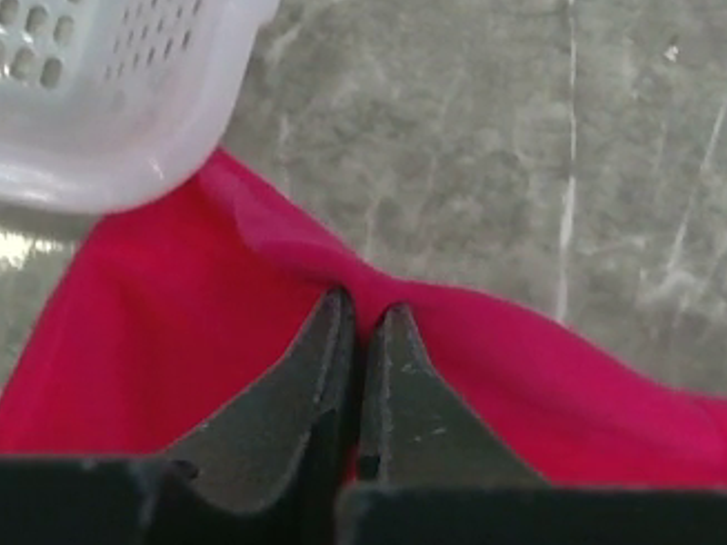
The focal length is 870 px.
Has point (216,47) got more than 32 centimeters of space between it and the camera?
no
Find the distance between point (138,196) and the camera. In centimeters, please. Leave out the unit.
21.7
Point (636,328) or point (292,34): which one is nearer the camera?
point (292,34)
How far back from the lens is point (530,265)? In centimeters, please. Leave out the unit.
37.1
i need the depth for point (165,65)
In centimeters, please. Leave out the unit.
23.6
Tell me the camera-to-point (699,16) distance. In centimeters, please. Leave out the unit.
40.4
